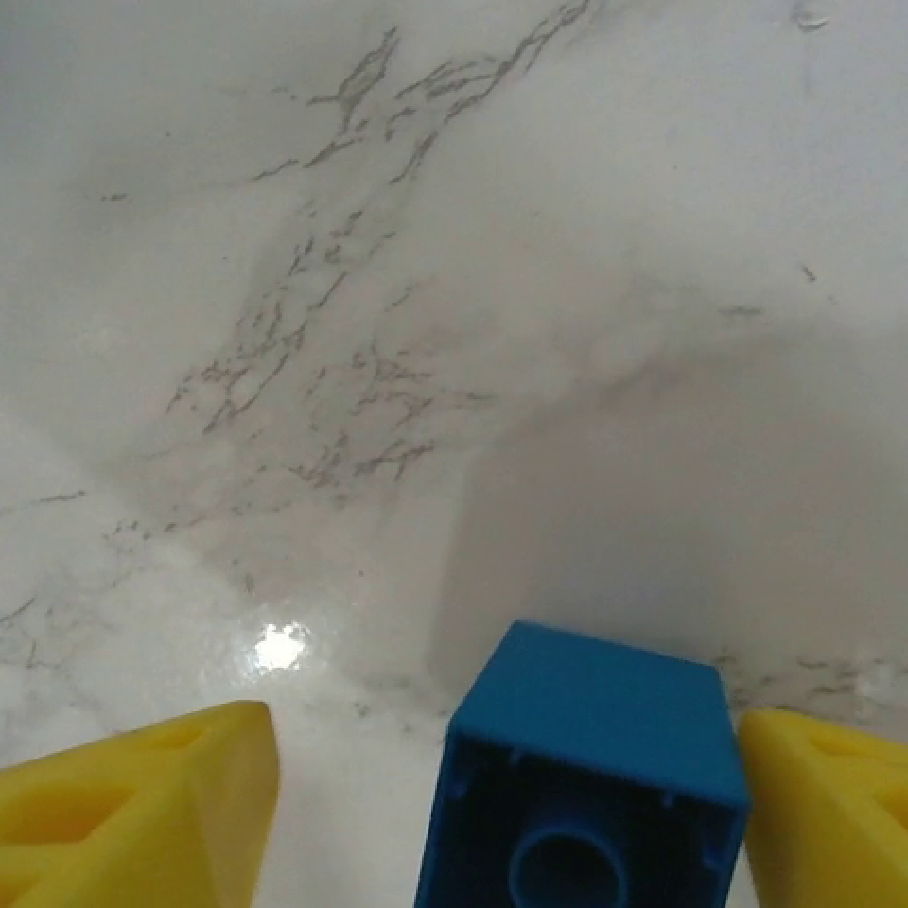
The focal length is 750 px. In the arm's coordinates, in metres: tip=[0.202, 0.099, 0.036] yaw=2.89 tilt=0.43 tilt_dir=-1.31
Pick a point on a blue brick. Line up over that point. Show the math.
Blue brick: at (591, 785)
Where the gripper would land: (507, 747)
Error right in the picture ≈ 0.011 m
Error up in the picture ≈ 0.000 m
Picture right, in the arm's axes = (cos(yaw), sin(yaw)) = (cos(2.89), sin(2.89)) = (-0.969, 0.249)
Picture up, in the arm's axes = (-sin(yaw), cos(yaw)) = (-0.249, -0.969)
Move = error right × picture right + error up × picture up = 0.011 × (-0.969, 0.249) + 0.000 × (-0.249, -0.969) = (-0.011, 0.003) m
Target = tip + move = (0.202, 0.099) + (-0.011, 0.003) = (0.191, 0.102) m
Length of the move = √((-0.011)² + 0.003²) = 0.011 m
Lined up before moving (within 0.02 m)? 0.011 < 0.02, so yes
